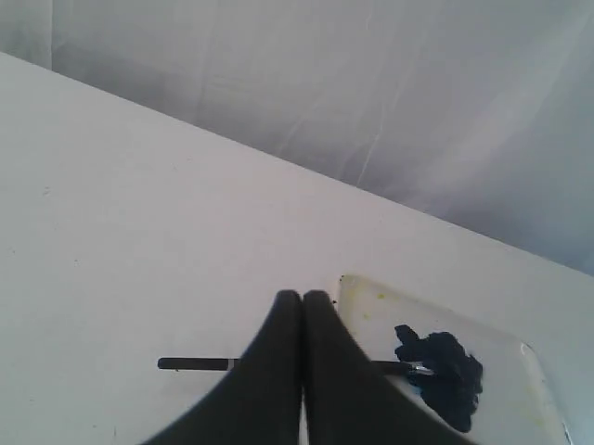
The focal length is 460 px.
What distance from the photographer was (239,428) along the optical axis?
63 millimetres

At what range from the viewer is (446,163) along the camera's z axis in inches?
30.96

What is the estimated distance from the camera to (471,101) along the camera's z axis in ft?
2.367

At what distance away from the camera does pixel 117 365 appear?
0.352 meters

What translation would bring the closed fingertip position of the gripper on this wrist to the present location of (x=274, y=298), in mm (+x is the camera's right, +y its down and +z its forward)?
(-24, 68, 353)

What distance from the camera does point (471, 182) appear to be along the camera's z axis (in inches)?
31.44

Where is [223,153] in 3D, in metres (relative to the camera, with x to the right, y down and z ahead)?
(-0.114, -0.076, 0.713)

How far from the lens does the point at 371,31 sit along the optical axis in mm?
684

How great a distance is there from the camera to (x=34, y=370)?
327mm

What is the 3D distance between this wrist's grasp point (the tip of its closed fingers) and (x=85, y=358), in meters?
0.292

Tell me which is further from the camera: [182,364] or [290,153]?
[290,153]

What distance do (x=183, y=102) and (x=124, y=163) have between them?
0.239 m

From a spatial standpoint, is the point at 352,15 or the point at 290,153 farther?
the point at 290,153

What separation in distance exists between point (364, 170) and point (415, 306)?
321 millimetres

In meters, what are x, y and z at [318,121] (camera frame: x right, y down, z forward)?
(0.039, -0.137, 0.777)

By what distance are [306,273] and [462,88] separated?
1.310 feet

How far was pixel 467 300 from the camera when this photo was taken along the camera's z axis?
1.991 feet

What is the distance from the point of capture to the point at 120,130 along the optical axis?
0.659 meters

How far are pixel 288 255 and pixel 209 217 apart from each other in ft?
0.350

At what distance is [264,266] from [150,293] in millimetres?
134

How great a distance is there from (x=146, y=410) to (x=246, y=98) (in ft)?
1.797

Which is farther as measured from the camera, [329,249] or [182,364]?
[329,249]

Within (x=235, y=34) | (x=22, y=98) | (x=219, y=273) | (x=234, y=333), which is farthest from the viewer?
(x=235, y=34)

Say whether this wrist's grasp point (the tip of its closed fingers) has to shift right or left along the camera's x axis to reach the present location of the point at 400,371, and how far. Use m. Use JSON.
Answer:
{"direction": "right", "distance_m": 0.099}

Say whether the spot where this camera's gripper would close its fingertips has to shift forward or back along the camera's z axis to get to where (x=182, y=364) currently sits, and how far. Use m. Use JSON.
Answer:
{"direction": "forward", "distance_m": 0.227}

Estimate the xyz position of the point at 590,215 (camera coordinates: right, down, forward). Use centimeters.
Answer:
(50.8, 2.3, 79.4)

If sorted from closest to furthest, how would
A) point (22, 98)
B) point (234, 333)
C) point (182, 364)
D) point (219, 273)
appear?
point (182, 364), point (234, 333), point (219, 273), point (22, 98)
